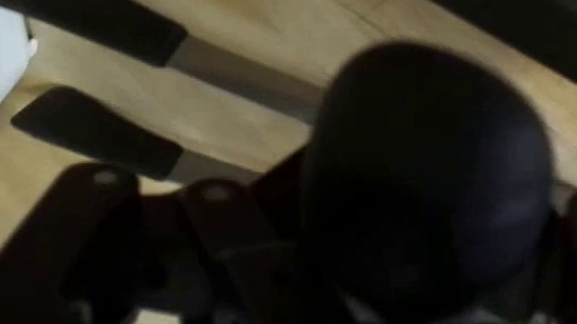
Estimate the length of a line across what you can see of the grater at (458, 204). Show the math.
Actual size ≈ 3.6 cm
Edge pixels: (309, 138), (539, 241)
Size in the image = sqrt((539 - 309)^2 + (241 - 138)^2) = 252 px
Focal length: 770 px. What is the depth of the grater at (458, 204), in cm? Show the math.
Depth = focal length * actual size / size in the image = 770 * 3.6 / 252 = 11.0 cm
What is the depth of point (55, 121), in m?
0.339
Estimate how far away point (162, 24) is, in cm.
29.4
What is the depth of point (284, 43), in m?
0.275
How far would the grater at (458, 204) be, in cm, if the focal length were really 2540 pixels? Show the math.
Depth = focal length * actual size / size in the image = 2540 * 3.6 / 252 = 36.3 cm
